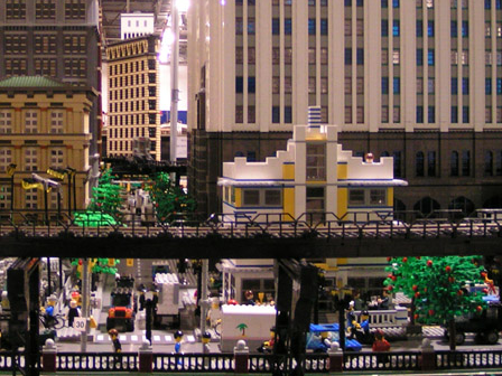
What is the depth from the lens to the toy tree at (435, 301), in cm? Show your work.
Edges: (386, 279), (485, 279)
True size parallel to the image plane ≈ 12.7 cm
Size in pixels = 485 − 386 = 99 px
Focal length ≈ 980 px
Depth = focal length × true size ÷ size in pixels = 980 × 12.7 ÷ 99 = 125.7 cm
